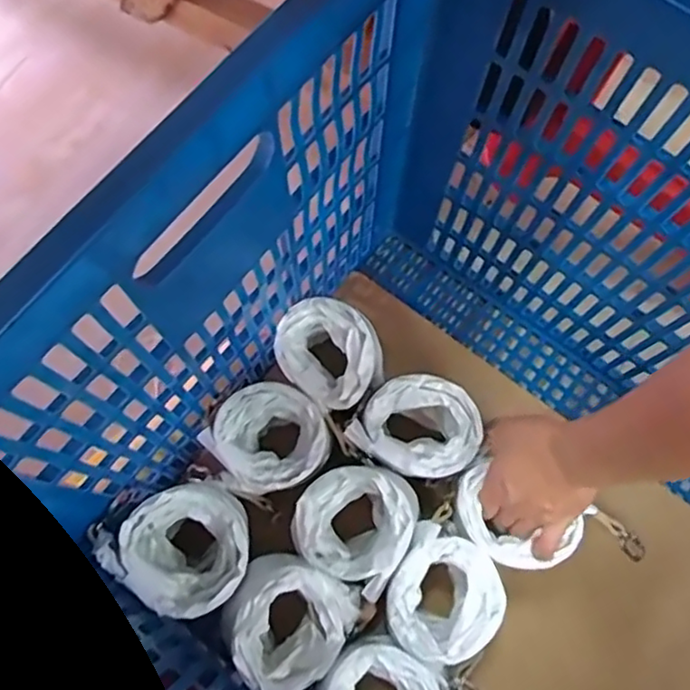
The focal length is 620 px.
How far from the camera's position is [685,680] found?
0.578 metres

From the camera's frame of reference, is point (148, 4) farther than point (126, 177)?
Yes

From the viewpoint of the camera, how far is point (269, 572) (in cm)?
49.1

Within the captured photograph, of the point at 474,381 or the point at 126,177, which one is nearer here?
the point at 126,177

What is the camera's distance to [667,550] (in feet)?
2.068

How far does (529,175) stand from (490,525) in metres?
0.297

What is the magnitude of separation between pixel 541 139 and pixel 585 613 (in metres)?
0.458

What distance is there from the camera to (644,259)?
1.594 ft

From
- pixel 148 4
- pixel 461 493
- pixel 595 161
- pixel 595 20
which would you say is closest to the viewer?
pixel 595 20

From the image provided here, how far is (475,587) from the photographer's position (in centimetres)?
50.4

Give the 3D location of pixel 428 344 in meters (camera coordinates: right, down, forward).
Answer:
(0.090, 0.000, 0.668)

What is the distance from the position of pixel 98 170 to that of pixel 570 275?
570 millimetres

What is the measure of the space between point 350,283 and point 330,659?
0.370m

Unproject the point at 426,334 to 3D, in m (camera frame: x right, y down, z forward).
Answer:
(0.087, -0.011, 0.674)

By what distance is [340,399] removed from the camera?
55.6 cm

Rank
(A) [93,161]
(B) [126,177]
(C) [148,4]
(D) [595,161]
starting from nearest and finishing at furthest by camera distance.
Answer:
(B) [126,177] → (D) [595,161] → (C) [148,4] → (A) [93,161]

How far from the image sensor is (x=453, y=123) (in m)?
0.502

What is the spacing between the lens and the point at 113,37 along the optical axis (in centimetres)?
80.2

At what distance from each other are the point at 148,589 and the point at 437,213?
0.425m

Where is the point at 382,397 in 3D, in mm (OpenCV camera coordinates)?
(33, 46, 543)

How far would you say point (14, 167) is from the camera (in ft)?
2.448

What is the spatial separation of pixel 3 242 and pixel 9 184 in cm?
7.4

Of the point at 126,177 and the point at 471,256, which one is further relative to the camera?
the point at 471,256
